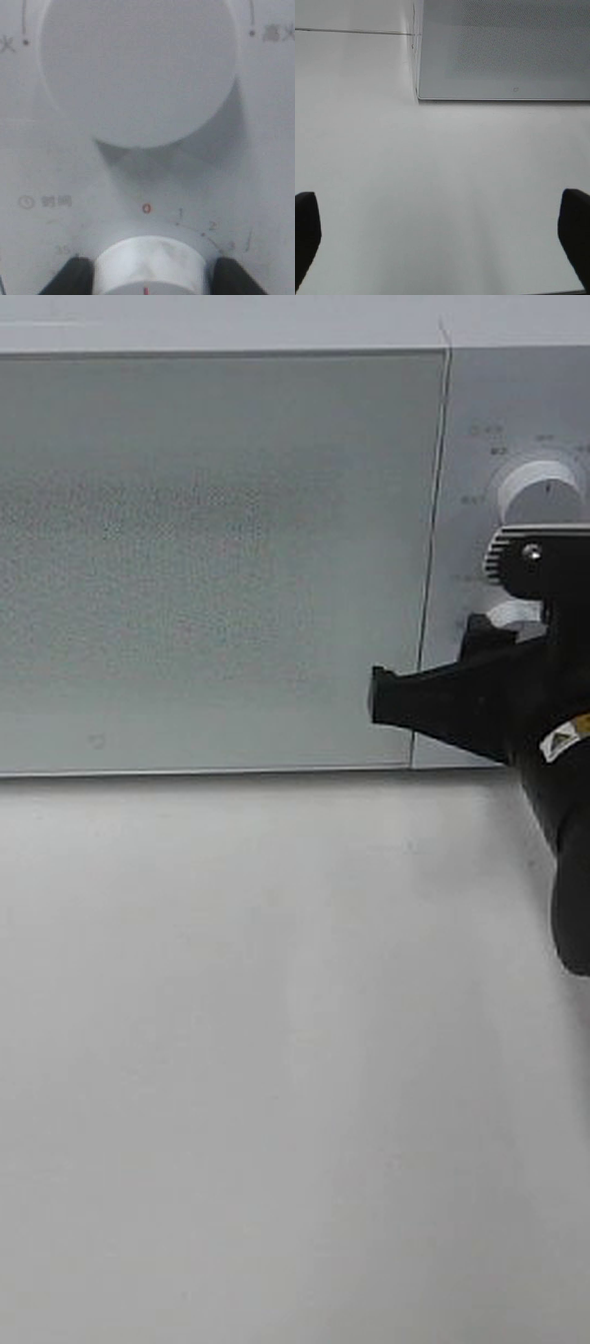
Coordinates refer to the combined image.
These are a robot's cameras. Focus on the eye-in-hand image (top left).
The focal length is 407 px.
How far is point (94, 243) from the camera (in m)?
0.117
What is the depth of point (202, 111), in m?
0.080
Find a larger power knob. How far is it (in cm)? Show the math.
Pixel: (138, 69)
Edge pixels: (44, 74), (233, 74)
Span in the image = 233 - 44 = 189 px
Actual span ≈ 3.5 cm
Depth = focal length * actual span / span in the image = 407 * 3.5 / 189 = 7.5 cm
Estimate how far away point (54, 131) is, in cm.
10.0
